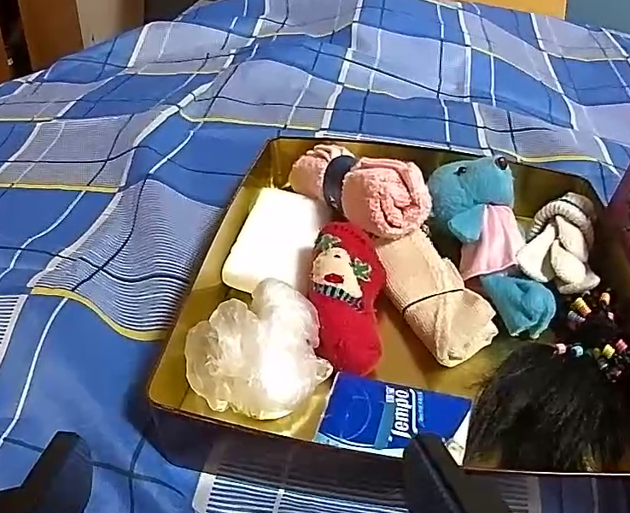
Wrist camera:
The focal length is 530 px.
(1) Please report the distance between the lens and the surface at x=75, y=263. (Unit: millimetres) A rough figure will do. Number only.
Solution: 359
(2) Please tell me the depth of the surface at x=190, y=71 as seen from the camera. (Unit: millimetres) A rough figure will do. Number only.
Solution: 694
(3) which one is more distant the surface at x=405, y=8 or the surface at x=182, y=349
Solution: surface at x=405, y=8
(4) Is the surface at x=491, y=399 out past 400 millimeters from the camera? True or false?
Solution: false
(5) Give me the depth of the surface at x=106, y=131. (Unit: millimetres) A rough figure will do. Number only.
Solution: 533
